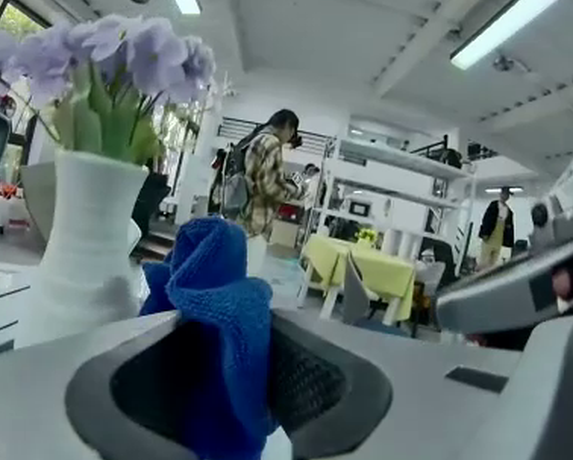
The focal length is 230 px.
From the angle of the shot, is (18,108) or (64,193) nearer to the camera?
(64,193)

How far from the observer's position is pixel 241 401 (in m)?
0.077

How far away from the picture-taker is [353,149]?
8.927ft

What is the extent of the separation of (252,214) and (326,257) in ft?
2.514

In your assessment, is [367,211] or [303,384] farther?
[367,211]

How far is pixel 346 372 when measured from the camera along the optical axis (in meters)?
0.067

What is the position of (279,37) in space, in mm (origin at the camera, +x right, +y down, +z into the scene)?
(43, -2231, 2162)

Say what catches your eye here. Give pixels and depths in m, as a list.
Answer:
- cloth (214,342): 0.085 m
- pot (88,242): 0.101 m

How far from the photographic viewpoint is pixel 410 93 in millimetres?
2873

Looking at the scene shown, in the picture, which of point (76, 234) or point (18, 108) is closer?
point (76, 234)

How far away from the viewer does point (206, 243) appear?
0.089 metres

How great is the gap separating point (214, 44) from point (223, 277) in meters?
3.419

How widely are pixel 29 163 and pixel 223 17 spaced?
9.489 feet

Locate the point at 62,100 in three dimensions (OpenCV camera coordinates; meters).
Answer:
(-0.114, -0.067, 0.071)

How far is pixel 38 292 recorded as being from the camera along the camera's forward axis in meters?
0.086

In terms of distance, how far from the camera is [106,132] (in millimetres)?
88

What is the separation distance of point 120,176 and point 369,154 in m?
3.084

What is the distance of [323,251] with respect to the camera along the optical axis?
6.353ft
